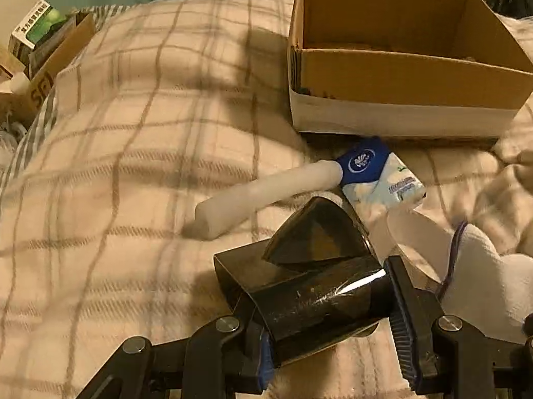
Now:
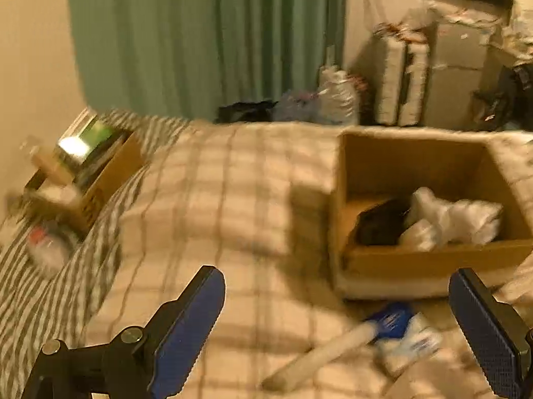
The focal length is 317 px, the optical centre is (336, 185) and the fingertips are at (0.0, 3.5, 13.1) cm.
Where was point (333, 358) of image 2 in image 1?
[281, 198]
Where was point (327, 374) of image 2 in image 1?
[272, 218]
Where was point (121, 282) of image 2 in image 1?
[49, 139]
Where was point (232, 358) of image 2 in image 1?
[148, 197]
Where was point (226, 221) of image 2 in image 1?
[165, 54]
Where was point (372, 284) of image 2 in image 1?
[336, 110]
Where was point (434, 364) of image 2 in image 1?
[419, 220]
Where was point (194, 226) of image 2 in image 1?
[132, 66]
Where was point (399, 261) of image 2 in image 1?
[367, 70]
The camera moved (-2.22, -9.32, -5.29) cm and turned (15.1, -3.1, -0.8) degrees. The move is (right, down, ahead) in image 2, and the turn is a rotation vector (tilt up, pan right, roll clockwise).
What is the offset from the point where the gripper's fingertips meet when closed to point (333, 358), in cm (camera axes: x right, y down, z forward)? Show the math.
Same point in image 1: (281, 198)
Lens distortion: too large to triangulate
Depth ≈ 25.1 cm
Right of the camera ≈ -0.2 cm
Down from the camera ≈ 15.4 cm
From the fingertips = (right, down, depth) − fingertips = (-0.2, 15.4, 25.1) − (0.0, 3.5, 13.1) = (-0.2, 11.9, 12.0) cm
If I closed now, would that point be between the fingertips? no
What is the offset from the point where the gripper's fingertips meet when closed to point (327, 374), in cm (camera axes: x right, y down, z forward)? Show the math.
Same point in image 1: (272, 218)
Lens distortion: too large to triangulate
Depth ≈ 23.7 cm
Right of the camera ≈ -0.8 cm
Down from the camera ≈ 16.3 cm
From the fingertips = (right, down, depth) − fingertips = (-0.8, 16.3, 23.7) − (0.0, 3.5, 13.1) = (-0.8, 12.8, 10.6) cm
If I closed now, would that point be between the fingertips? no
